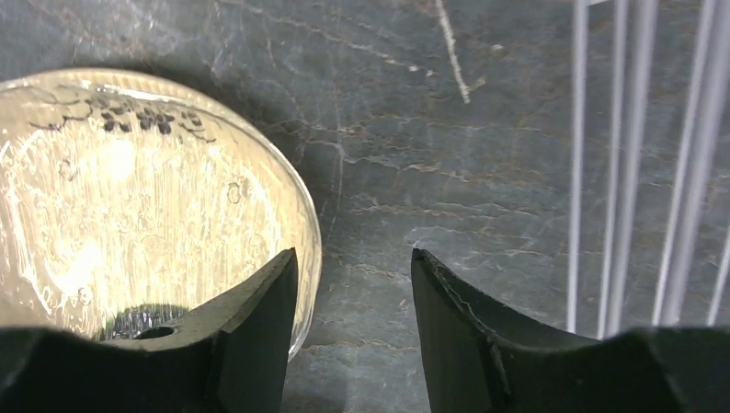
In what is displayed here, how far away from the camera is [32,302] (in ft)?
0.586

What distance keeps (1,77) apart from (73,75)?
3.9 cm

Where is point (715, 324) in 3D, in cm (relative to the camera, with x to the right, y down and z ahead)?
(22.1, 7.4, 25.1)

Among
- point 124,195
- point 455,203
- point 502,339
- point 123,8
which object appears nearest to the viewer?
point 502,339

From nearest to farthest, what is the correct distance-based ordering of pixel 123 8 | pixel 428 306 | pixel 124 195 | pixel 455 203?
1. pixel 428 306
2. pixel 123 8
3. pixel 124 195
4. pixel 455 203

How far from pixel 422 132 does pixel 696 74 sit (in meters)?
0.124

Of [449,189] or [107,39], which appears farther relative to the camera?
[449,189]

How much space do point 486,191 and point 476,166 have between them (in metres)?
0.015

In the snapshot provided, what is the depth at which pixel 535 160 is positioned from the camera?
18.6 cm

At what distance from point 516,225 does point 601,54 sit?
0.084 meters

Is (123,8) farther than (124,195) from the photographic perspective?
No

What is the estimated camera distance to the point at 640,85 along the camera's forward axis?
0.576ft

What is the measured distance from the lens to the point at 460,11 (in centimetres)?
15.4

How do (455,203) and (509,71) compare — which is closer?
(509,71)

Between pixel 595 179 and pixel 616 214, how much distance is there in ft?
0.087

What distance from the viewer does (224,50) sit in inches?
5.89

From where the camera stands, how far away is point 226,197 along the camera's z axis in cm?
16.9

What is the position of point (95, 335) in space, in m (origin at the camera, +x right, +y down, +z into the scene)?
(-0.134, 0.064, 0.192)

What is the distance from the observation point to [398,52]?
158mm

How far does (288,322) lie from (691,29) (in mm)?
199

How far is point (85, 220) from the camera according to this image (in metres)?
0.168

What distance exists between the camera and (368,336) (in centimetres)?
22.1

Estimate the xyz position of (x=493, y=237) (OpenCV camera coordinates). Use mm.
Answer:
(65, 16, 202)
